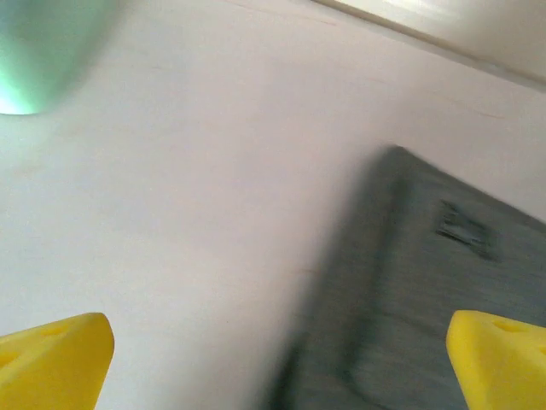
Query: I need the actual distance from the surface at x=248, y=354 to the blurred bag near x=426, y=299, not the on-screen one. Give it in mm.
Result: 136
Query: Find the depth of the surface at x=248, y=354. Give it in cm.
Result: 23.8
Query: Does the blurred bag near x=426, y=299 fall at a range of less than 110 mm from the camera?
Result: No
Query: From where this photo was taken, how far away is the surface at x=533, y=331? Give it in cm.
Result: 7.6
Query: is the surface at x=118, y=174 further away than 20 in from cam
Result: No
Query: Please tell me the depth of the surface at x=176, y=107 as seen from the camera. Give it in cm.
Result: 29.5
